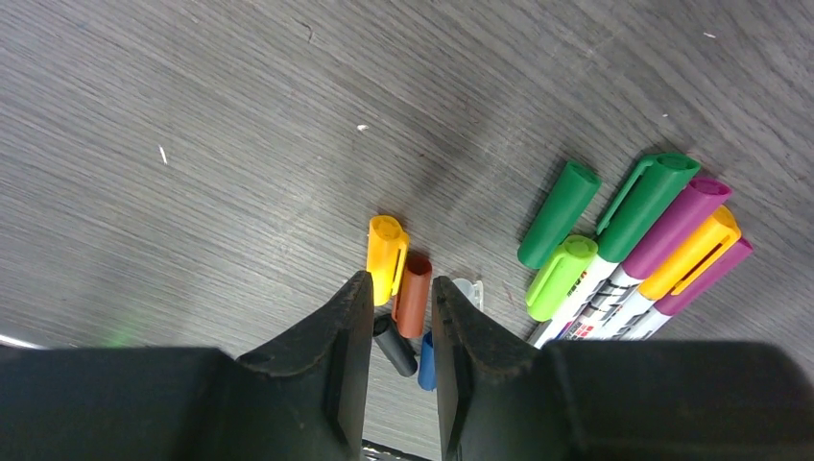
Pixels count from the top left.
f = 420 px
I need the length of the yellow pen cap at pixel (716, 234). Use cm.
3.9 cm
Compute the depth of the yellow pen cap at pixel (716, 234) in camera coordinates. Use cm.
13.2 cm
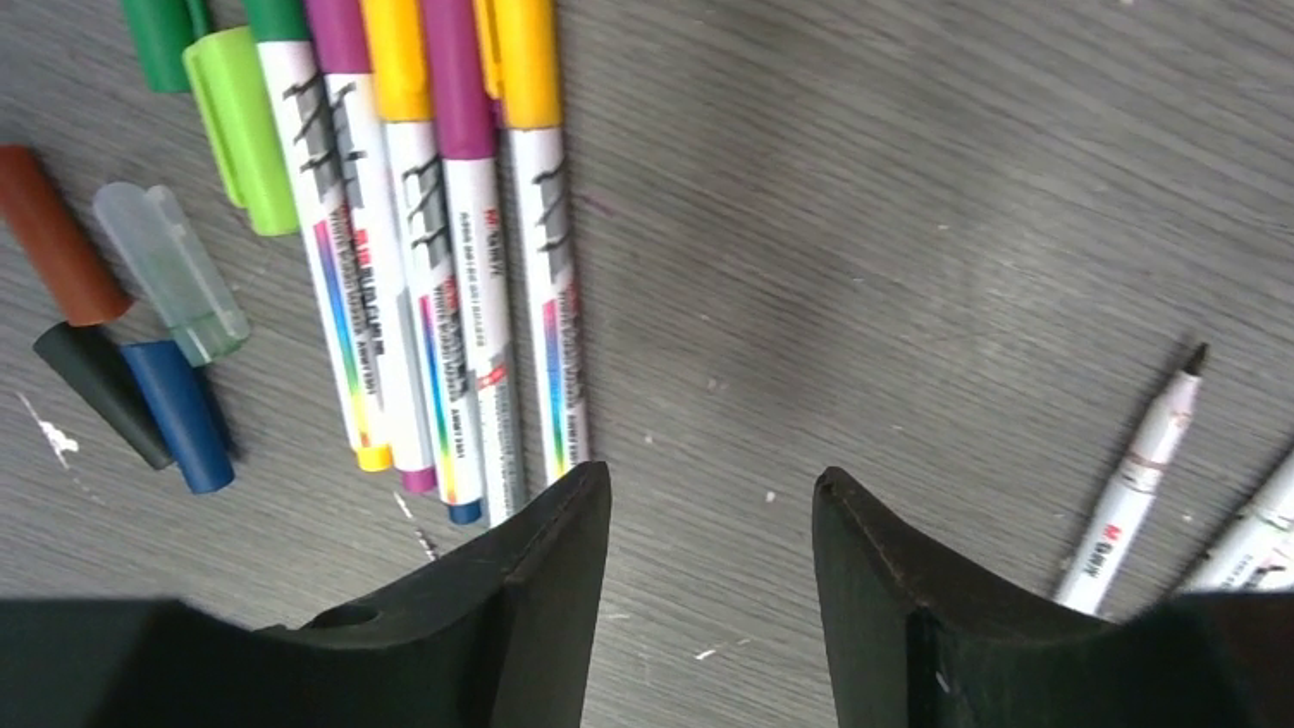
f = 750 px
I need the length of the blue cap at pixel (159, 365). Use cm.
4.0 cm
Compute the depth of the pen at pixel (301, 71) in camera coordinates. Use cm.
15.0 cm
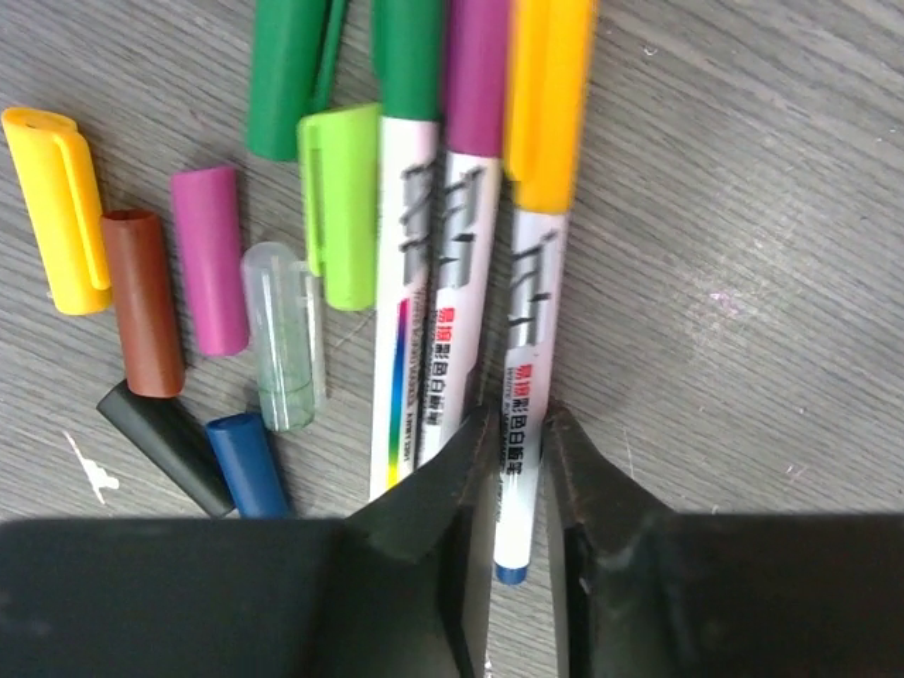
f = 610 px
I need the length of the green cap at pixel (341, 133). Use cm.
4.0 cm
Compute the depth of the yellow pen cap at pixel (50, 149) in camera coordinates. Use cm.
11.8 cm
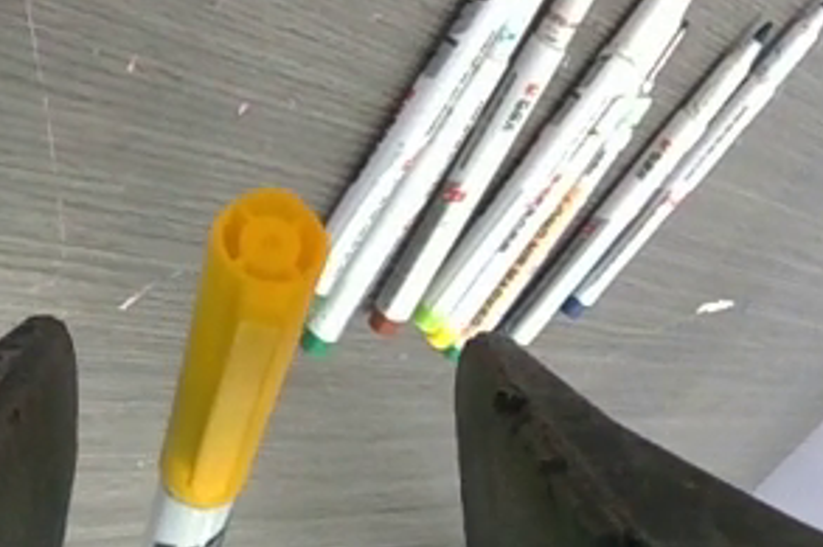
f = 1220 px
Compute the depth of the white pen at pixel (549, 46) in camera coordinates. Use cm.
30.6 cm
